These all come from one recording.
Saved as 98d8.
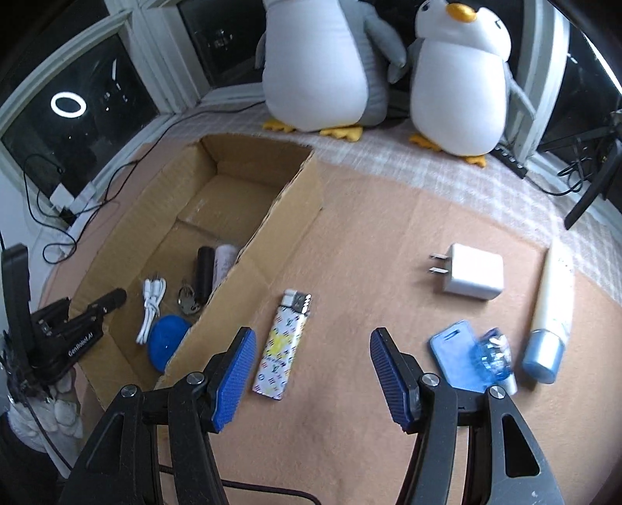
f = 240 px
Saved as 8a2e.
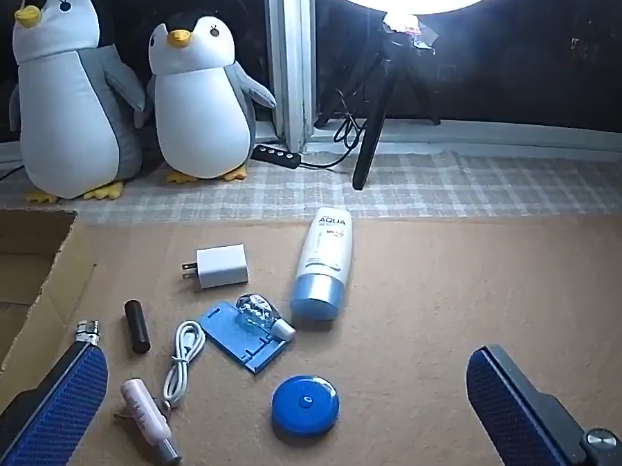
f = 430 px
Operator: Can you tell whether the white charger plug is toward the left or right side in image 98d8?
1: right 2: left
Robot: 1: right
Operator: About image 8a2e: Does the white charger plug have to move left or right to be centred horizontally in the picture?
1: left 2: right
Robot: 2: right
